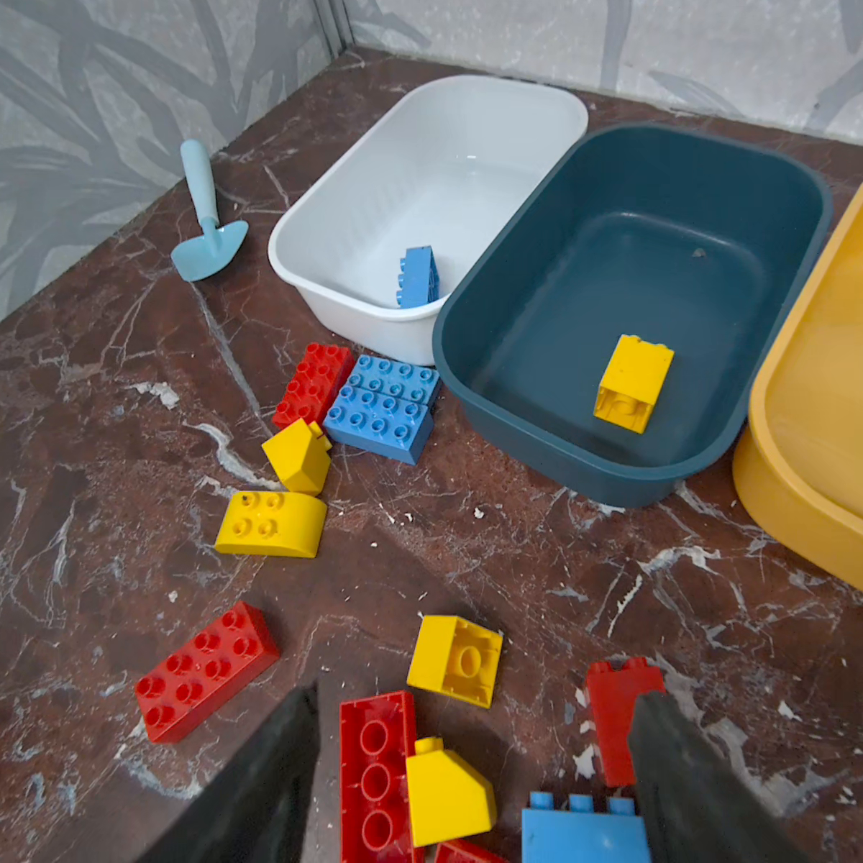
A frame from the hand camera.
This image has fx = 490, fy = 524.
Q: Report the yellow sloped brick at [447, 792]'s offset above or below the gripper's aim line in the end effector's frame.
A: Down 124mm
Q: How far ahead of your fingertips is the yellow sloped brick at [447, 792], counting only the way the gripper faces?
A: 54mm
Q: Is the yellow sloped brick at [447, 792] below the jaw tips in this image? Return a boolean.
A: True
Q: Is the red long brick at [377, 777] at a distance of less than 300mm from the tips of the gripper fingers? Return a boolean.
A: True
